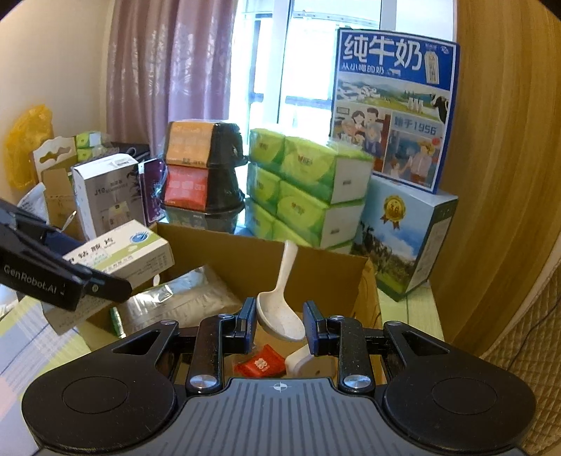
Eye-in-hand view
What's the front-to-back distance from the point at column 418, row 391 to the point at column 423, row 154, relative to the camera?
Answer: 33.0 cm.
Pick the farther one: the point at column 471, row 285 or the point at column 424, row 80.
Answer: The point at column 471, row 285.
Could you work out the distance between the point at column 301, row 294 and the point at column 471, row 285?
Answer: 53.9 cm.
Estimate depth: the point at column 313, row 285.
Answer: 38.4 cm.
Estimate depth: the point at column 301, row 294.
Answer: 39.7 cm.
